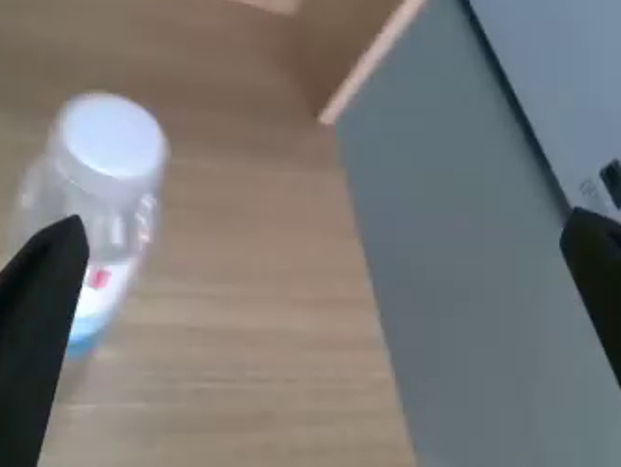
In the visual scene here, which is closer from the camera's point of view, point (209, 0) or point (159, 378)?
point (159, 378)

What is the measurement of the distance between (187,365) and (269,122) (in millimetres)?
255

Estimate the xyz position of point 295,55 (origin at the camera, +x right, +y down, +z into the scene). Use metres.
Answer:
(-0.017, -0.178, 0.622)

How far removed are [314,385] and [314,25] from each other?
13.68 inches

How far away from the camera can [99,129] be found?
0.678 feet

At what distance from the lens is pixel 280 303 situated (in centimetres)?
46.7

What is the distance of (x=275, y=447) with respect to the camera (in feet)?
1.31

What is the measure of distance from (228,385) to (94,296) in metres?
0.17

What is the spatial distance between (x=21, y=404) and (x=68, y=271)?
28mm

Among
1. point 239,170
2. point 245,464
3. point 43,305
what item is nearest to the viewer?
point 43,305

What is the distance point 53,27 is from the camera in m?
0.49

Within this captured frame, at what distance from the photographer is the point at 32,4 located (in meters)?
0.50

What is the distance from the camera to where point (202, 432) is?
37.9 centimetres

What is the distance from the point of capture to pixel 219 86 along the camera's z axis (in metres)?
0.55

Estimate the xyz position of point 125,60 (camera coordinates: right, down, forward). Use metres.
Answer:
(-0.158, -0.146, 0.515)

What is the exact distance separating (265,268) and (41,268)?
0.38m

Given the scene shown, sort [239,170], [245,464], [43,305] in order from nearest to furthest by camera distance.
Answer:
[43,305]
[245,464]
[239,170]

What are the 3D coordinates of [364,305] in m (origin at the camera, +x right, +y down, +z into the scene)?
(0.043, 0.060, 0.510)

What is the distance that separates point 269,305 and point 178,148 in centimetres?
14.8

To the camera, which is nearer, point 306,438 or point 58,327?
point 58,327

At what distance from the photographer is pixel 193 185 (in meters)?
0.48

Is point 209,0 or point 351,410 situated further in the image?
point 209,0

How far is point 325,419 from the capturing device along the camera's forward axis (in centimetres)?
43.3
